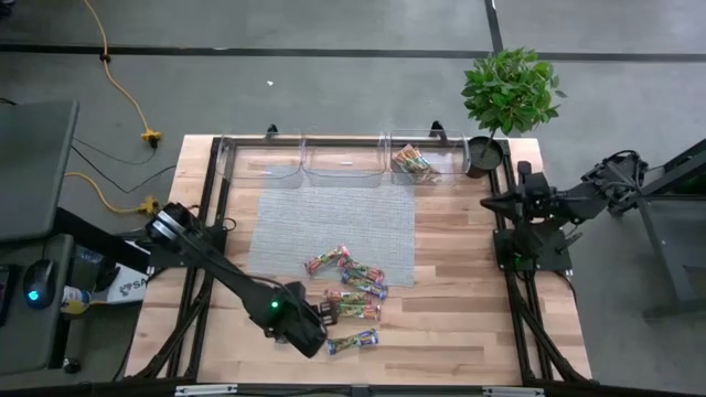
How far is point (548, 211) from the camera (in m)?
0.686
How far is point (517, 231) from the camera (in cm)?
66.8
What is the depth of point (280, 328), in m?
0.681
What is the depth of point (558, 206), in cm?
67.7
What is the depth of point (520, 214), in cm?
70.7
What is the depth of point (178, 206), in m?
0.682
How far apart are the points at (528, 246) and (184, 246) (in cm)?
64.4
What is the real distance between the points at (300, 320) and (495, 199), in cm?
47.6
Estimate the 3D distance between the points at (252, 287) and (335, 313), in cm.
22.7
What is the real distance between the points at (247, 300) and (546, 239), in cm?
72.8
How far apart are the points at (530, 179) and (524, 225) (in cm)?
8.9
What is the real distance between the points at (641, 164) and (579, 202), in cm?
29.7
